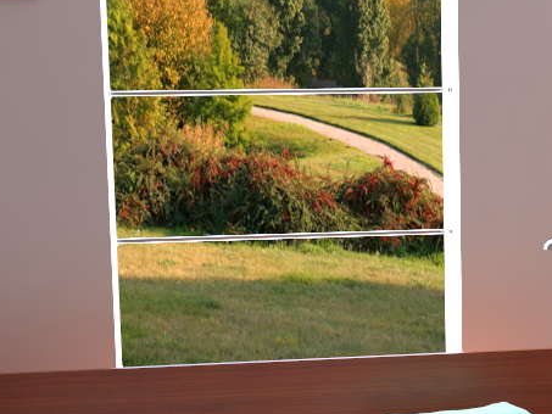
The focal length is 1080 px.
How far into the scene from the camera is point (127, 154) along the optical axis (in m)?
4.75

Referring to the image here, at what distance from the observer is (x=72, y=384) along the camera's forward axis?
248 cm

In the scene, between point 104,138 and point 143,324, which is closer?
point 104,138

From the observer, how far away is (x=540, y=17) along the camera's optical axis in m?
2.79

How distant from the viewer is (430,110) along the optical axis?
4857 millimetres

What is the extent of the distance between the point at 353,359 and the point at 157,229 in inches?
93.6

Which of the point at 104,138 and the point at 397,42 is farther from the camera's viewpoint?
the point at 397,42

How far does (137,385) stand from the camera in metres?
2.49

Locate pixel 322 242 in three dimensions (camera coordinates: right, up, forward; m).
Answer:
(0.21, -0.16, 4.87)

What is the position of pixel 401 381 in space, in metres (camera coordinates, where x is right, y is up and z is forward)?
(0.30, -0.41, 2.53)

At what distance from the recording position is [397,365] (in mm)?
2530

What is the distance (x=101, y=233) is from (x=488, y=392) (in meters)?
1.03

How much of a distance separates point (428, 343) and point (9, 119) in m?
2.70

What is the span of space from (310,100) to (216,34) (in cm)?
50

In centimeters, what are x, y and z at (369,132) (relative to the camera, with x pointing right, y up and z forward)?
(42, 33, 486)

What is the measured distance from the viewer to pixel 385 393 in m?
2.53

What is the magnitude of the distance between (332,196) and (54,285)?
230 centimetres

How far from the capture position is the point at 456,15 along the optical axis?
9.14 ft

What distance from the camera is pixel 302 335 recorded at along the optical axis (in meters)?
4.87

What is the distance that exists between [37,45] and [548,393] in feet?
4.93
